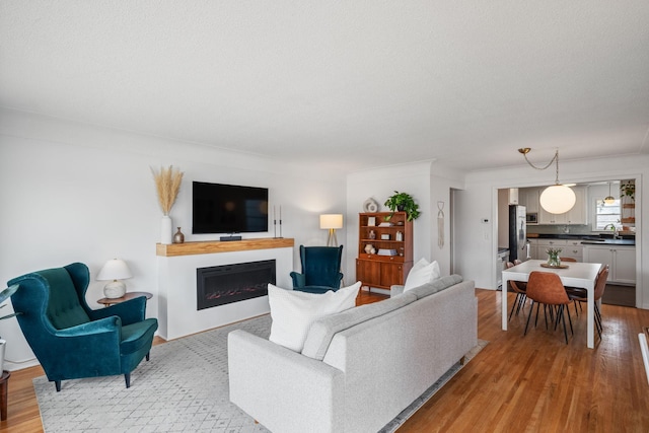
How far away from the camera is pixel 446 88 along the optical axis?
2484 millimetres

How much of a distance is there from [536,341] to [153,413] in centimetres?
383

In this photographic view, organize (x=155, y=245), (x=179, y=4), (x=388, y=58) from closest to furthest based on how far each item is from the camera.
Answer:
(x=179, y=4)
(x=388, y=58)
(x=155, y=245)

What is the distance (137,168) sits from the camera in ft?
12.6

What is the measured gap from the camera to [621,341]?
3689 mm

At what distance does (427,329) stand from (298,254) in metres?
3.50

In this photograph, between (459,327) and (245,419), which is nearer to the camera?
(245,419)

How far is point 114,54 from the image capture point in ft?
6.47

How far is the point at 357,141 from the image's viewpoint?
163 inches

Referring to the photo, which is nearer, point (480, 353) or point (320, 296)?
point (320, 296)

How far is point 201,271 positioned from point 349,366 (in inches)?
117

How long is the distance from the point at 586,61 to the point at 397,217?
13.3 ft

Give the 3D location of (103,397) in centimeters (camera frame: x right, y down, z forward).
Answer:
(-173, 141, 260)

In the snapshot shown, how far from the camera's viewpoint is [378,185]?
20.5ft

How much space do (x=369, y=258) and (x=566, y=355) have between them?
3.22m

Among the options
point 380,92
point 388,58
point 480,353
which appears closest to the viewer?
point 388,58

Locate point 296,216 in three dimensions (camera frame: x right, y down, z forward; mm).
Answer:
(-482, 0, 5734)

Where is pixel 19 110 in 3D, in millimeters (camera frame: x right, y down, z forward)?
(-2751, -961, 2992)

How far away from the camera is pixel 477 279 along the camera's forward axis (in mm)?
6535

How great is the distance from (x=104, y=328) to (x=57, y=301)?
579 mm

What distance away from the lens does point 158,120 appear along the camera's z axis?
3.26 metres

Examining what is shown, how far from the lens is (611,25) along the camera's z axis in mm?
1681

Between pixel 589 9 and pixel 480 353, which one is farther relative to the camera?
pixel 480 353
